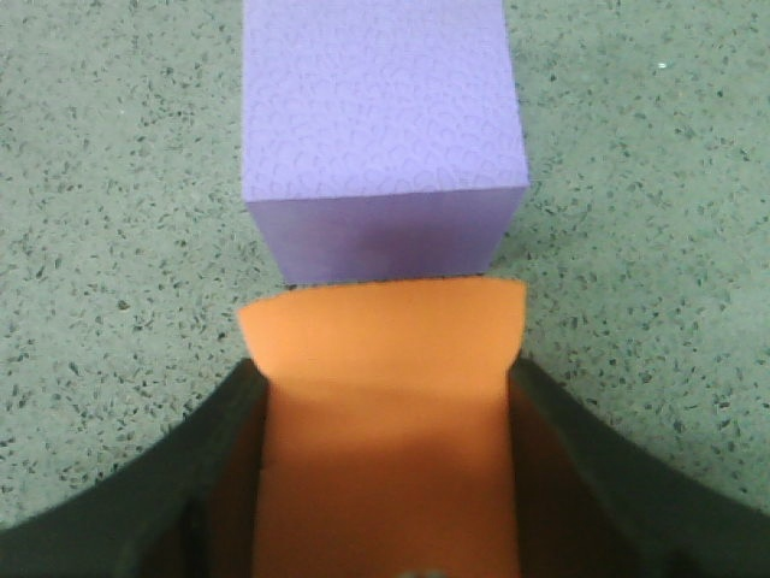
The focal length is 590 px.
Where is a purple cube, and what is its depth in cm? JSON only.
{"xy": [379, 119], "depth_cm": 12.8}
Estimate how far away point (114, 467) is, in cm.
16.2
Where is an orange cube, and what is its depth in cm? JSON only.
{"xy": [381, 397], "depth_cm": 10.7}
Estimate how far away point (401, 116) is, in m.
0.13
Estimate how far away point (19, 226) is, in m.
0.18
